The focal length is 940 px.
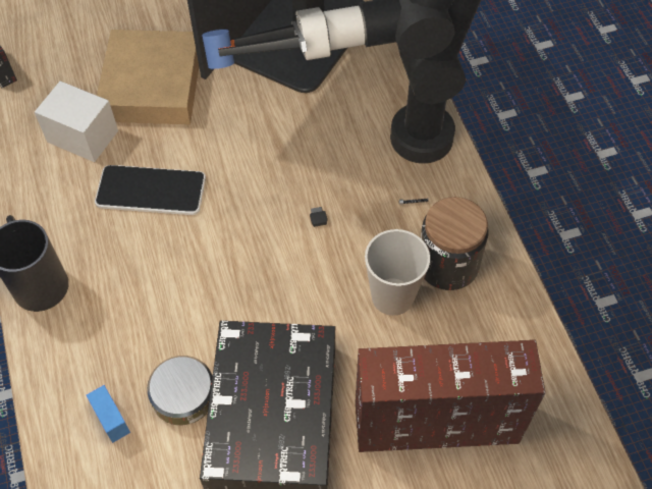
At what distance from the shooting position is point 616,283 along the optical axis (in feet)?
7.314

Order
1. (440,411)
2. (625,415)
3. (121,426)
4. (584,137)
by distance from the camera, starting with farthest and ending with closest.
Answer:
(584,137) > (625,415) > (121,426) > (440,411)

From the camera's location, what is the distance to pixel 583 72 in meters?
2.566

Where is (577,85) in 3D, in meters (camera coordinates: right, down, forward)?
(0.681, -0.433, 2.543)

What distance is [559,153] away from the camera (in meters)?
2.427

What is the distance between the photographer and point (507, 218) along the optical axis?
1.356 meters

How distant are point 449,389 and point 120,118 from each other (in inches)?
27.62

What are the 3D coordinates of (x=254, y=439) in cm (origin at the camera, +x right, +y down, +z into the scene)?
(-8.5, 23.2, 111.5)

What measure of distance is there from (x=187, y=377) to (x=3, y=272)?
10.64 inches

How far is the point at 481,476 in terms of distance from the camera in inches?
45.76

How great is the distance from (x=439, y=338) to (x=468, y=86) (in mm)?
1420

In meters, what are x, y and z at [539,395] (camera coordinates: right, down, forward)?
(0.237, 0.168, 1.042)

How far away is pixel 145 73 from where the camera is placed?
144.5 centimetres

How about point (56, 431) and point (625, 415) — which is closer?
point (56, 431)

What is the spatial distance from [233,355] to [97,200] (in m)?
0.356

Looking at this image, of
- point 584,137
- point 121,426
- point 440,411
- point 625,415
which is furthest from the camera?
point 584,137

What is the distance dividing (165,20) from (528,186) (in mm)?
1149

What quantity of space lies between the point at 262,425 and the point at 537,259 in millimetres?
1296

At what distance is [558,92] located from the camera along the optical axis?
2.531m

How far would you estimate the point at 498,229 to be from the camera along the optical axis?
134.6 cm

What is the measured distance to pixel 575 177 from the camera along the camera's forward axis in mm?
2387

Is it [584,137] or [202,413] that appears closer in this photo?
[202,413]
